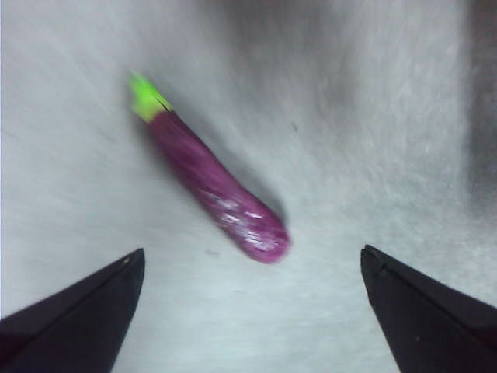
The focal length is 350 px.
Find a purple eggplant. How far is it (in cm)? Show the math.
Position in the image: (249, 221)
Opposite edges: (134, 102), (281, 256)
Span in pixels = √((281 − 134)² + (256 − 102)²) = 213 px
True span ≈ 15.5 cm
Distance from the camera = focal length × true span / span in pixels = 350 × 15.5 / 213 = 25.5 cm
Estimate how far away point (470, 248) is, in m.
0.313
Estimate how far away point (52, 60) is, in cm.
26.5
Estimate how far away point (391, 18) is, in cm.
29.7
